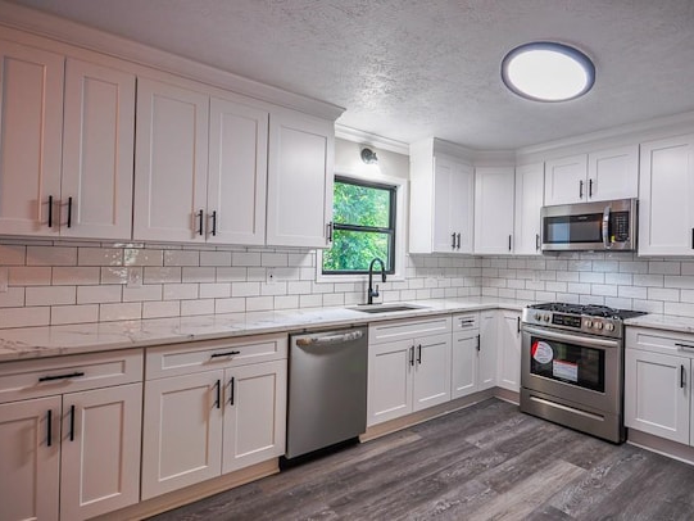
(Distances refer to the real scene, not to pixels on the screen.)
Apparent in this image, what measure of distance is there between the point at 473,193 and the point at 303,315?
230cm

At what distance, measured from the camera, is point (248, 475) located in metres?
2.47

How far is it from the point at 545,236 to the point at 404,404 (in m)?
2.07

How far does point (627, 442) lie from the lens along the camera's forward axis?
9.80 feet

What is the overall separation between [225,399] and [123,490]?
1.97 ft

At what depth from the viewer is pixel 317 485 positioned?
2417 mm

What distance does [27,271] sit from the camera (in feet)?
7.44

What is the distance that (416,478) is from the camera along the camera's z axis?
251 centimetres

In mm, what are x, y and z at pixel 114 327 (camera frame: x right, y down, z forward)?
(-1297, 378, 2339)

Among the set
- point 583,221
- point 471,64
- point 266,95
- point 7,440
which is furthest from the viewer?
point 583,221

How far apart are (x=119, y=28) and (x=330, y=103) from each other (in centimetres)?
133

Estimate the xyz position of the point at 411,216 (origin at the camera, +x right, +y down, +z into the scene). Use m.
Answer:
(0.64, -0.44, 3.98)

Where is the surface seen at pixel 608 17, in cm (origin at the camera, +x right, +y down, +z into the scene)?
(119, -110, 177)

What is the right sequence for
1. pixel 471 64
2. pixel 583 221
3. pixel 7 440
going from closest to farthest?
1. pixel 7 440
2. pixel 471 64
3. pixel 583 221

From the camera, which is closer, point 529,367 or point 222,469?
point 222,469

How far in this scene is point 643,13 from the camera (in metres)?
1.74

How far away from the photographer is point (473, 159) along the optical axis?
4132 mm

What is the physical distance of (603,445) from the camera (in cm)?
293

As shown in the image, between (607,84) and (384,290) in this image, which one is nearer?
(607,84)

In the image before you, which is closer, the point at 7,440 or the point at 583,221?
the point at 7,440

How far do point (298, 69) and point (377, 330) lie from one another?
182 centimetres

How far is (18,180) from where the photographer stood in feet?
6.64

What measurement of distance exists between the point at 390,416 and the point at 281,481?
966 mm
